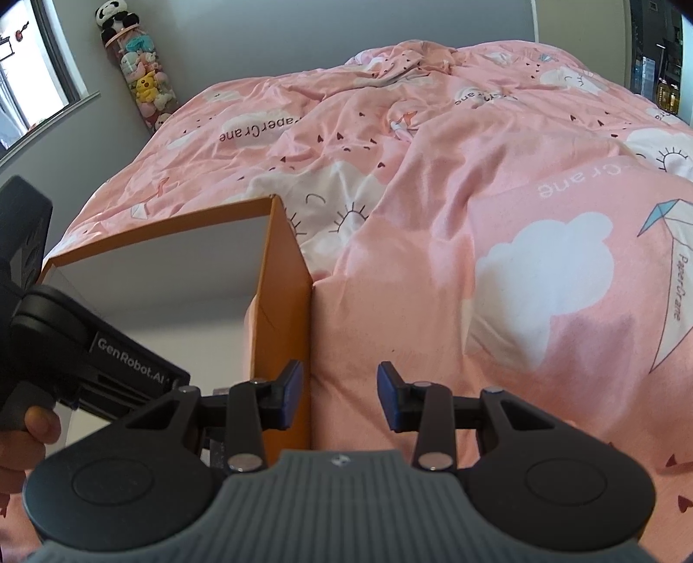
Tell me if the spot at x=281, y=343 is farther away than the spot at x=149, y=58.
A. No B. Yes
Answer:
A. No
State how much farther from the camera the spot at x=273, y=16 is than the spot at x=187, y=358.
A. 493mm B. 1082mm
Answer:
B. 1082mm
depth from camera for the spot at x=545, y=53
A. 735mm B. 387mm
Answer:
A. 735mm
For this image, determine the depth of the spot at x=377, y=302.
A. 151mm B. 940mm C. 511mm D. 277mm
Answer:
D. 277mm
